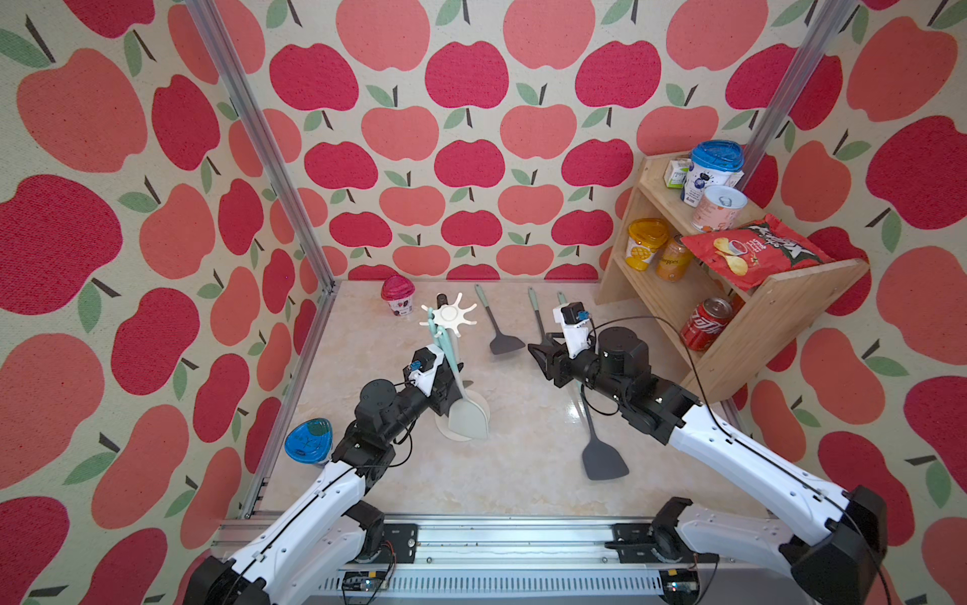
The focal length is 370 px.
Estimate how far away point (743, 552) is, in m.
0.537
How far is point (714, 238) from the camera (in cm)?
66.8
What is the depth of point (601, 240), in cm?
115.0
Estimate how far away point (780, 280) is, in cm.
57.0
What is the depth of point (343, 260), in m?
1.209
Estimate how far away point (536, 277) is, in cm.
127.8
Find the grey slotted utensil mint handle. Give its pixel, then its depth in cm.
(600, 461), 88.3 cm
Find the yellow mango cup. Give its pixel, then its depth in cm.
(646, 235), 90.9 cm
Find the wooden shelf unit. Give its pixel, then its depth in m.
(713, 331), 0.735 m
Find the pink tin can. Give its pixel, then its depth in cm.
(717, 208), 68.0 cm
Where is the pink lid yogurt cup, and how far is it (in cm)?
(397, 291), 107.2 cm
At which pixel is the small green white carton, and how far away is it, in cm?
(677, 169), 79.5 cm
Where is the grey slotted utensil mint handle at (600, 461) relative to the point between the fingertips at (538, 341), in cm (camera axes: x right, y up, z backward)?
17.1, -29.7, -14.8
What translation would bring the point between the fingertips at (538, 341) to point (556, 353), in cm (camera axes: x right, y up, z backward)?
2.0, -1.5, 8.6
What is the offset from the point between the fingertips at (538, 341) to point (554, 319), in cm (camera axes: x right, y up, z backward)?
1.6, 4.4, 9.1
